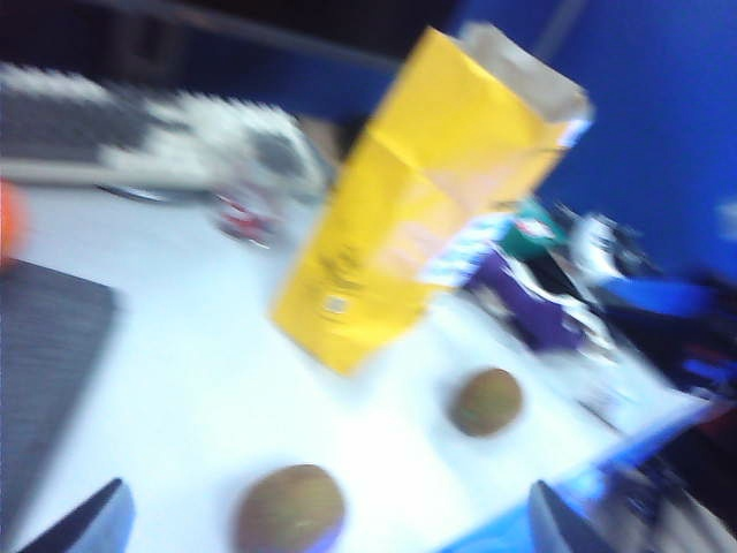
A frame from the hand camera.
Question: On which side, left or right, of the fingers is the bag @ column 426, row 196?
Answer: Right.

Question: my fingertips and the kiwifruit @ column 484, row 401: how far apart (cm)? Spell it out.
Answer: Thirty-eight centimetres.

Question: Approach-axis distance from fingertips to the bag @ column 426, row 196, please. Report lengths in cm. Spell it out.
Answer: Twenty-seven centimetres.

